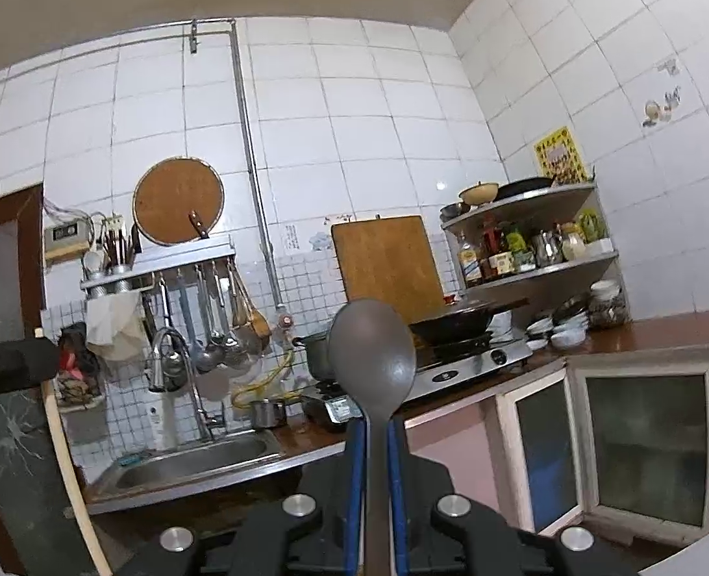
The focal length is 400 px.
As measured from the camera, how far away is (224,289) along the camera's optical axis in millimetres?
1410

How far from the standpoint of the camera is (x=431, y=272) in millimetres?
1729

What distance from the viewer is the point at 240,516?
856mm

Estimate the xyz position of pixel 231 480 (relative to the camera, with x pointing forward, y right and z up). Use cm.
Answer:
(78.7, -27.9, -42.0)

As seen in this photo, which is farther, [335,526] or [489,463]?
[489,463]

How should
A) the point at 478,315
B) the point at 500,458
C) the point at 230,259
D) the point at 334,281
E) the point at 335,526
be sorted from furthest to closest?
the point at 334,281 → the point at 230,259 → the point at 478,315 → the point at 500,458 → the point at 335,526

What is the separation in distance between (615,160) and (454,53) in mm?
1290

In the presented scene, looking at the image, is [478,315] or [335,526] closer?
[335,526]

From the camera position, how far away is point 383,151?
1.808 meters

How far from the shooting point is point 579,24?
1.330 meters

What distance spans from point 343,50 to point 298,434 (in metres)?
1.863

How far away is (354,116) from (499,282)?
3.347 ft

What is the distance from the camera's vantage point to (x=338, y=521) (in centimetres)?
7.2

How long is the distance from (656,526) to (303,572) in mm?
1423

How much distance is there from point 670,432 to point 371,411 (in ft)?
3.962

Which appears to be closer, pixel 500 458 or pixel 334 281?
pixel 500 458

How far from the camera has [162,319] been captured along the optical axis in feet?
4.278

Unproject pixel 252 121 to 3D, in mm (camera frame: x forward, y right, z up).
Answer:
(1616, -448, 735)

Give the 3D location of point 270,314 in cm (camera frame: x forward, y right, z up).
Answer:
(147.0, -31.4, -9.6)

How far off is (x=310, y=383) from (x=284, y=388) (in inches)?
4.15

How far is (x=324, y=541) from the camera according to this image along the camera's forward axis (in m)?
0.067

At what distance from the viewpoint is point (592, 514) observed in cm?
107.9

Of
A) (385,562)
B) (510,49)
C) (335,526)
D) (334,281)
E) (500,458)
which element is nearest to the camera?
(335,526)
